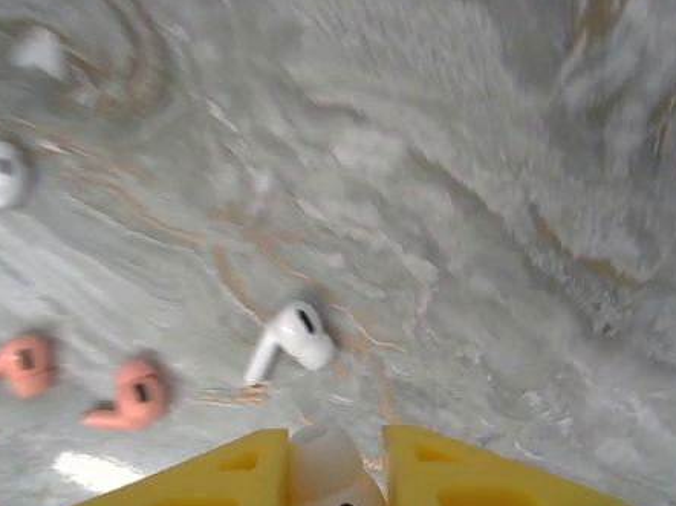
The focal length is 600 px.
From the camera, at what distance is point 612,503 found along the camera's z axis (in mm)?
67

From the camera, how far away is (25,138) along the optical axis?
22.2 cm

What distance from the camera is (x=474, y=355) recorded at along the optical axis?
186 mm

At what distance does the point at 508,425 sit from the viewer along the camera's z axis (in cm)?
18.3

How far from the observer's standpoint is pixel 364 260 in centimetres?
19.4

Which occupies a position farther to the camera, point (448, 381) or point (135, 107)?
point (135, 107)

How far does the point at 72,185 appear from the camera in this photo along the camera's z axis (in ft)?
0.711

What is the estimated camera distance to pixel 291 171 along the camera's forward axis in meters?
0.201

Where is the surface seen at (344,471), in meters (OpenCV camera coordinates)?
(0.001, 0.032, 0.087)

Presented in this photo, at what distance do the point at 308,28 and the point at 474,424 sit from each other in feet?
0.463

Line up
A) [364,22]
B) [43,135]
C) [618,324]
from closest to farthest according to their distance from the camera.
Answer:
[618,324] < [364,22] < [43,135]

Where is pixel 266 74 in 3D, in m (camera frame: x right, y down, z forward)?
(-0.025, -0.062, 0.205)

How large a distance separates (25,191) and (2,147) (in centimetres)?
1.8

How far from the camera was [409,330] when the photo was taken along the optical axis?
19.0 centimetres

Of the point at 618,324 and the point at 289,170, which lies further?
the point at 289,170

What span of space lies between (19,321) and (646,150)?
0.221 m

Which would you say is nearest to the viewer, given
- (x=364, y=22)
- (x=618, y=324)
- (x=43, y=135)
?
(x=618, y=324)

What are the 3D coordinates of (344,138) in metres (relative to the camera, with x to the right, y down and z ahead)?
(0.002, -0.038, 0.198)

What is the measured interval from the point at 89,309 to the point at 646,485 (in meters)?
0.188

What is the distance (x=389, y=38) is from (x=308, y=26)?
0.094 ft

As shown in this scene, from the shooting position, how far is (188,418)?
20.3cm

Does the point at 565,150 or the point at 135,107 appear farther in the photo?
the point at 135,107

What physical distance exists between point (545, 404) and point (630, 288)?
43 mm
